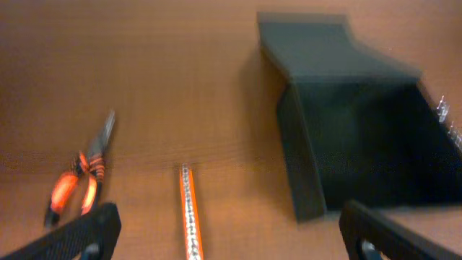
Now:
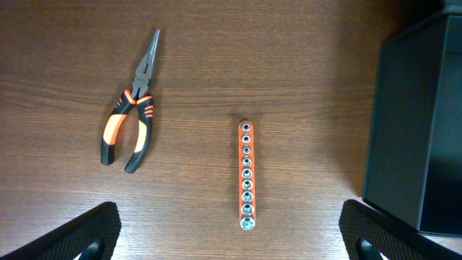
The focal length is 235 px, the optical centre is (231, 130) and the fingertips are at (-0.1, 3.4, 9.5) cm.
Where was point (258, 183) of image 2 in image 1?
[202, 223]
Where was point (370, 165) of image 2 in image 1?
[293, 191]
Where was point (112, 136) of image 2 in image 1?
[61, 197]
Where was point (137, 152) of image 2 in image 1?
[85, 207]
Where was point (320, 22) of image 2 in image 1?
[232, 99]
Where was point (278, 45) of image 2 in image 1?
[205, 116]
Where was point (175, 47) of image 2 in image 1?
[125, 123]
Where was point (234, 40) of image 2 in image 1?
[172, 115]
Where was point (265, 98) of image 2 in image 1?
[199, 152]
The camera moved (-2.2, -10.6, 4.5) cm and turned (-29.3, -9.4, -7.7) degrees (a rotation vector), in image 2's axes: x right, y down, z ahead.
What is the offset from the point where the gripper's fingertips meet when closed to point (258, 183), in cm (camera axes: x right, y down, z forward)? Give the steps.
Same point in image 1: (202, 223)
Lens distortion: small
Without the rotation = (202, 223) rotated by (29.3, 9.4, 7.7) degrees = (239, 96)
Parallax in y = 96 - 183 = -87 px
Pixels from centre = 96 - 130 = -34 px
Depth = (focal length * move down - pixels from centre * move ahead) / parallax = (235 * (-10.6) - (-34) * 4.5) / (-87) = (-2491 - (-153)) / (-87) = -2338 / (-87) = 26.9 cm
Right of the camera = (x - centre x) * depth / focal length = (258 - 231) * 26.9 / 235 = 3.1 cm
Down from the camera = (y - centre y) * depth / focal length = (183 - 130) * 26.9 / 235 = 6.1 cm
From the fingertips = (right, down, depth) - fingertips = (3.1, 6.1, 26.9) - (-0.1, 3.4, 9.5) = (3.2, 2.7, 17.4) cm
Between the fingers? no
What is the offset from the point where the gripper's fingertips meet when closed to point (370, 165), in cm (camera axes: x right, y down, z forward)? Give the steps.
Same point in image 1: (293, 191)
Lens distortion: small
Without the rotation = (293, 191) rotated by (29.3, 9.4, 7.7) degrees = (335, 79)
Parallax in y = 79 - 165 = -86 px
Pixels from centre = 79 - 130 = -51 px
Depth = (focal length * move down - pixels from centre * move ahead) / parallax = (235 * (-10.6) - (-51) * 4.5) / (-86) = (-2491 - (-229.5)) / (-86) = -2261.5 / (-86) = 26.3 cm
Right of the camera = (x - centre x) * depth / focal length = (370 - 231) * 26.3 / 235 = 15.6 cm
Down from the camera = (y - centre y) * depth / focal length = (165 - 130) * 26.3 / 235 = 3.9 cm
From the fingertips = (right, down, depth) - fingertips = (15.6, 3.9, 26.3) - (-0.1, 3.4, 9.5) = (15.7, 0.5, 16.8) cm
Between the fingers? no
